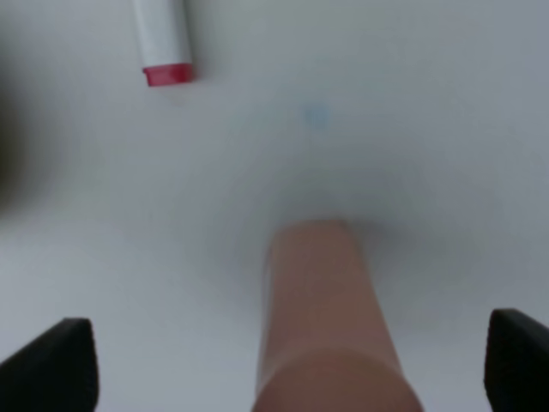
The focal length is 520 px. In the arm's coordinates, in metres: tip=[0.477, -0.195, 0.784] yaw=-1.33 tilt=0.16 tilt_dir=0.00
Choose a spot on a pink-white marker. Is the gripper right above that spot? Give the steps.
Pink-white marker: pixel (160, 17)
Where the gripper would land: (280, 264)
Gap right in the picture ~ -0.034 m
Gap up in the picture ~ 0.077 m
Picture right, in the arm's axes = (cos(yaw), sin(yaw)) = (cos(-1.33), sin(-1.33)) = (0.238, -0.971)
Picture up, in the arm's axes = (-sin(yaw), cos(yaw)) = (0.971, 0.238)
Move = gap right * picture right + gap up * picture up = -0.034 * (0.238, -0.971) + 0.077 * (0.971, 0.238) = (0.067, 0.051) m
Target = tip + move = (0.477, -0.195) + (0.067, 0.051) = (0.544, -0.144) m
Length of the move = sqrt(0.067**2 + 0.051**2) = 0.084 m
Lined up (within 0.02 m)? 0.084 >= 0.02, so no
